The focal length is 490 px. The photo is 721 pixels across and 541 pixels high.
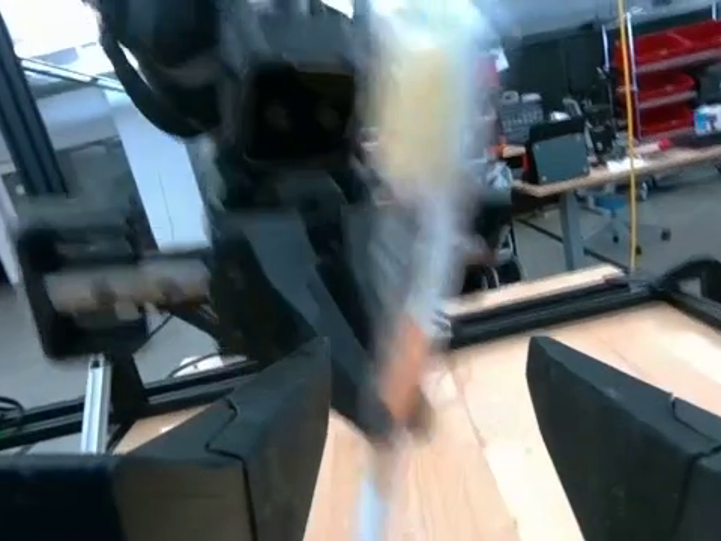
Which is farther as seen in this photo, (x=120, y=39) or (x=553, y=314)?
(x=553, y=314)

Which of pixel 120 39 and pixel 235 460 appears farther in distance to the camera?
pixel 120 39

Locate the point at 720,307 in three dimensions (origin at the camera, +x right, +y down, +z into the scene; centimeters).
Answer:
(41.6, 4.3, 54.1)

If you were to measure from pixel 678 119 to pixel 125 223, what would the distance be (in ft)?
16.567

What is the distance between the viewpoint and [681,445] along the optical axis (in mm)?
59

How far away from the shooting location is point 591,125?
2277 mm

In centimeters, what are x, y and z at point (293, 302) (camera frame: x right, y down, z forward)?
(-2.0, 1.0, 15.0)

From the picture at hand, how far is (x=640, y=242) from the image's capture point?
3284 mm

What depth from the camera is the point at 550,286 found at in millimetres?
744

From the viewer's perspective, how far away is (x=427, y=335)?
126 millimetres

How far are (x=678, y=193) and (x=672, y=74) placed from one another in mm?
1038

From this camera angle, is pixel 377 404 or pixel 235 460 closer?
pixel 235 460

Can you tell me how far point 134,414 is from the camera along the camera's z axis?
0.656m

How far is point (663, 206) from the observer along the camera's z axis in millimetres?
4002

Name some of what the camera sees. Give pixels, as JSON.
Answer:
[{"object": "blurred toothbrush", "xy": [409, 286]}]

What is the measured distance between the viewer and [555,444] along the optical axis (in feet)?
0.298

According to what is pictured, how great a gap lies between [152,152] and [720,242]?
466.8cm

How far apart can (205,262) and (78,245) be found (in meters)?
0.041
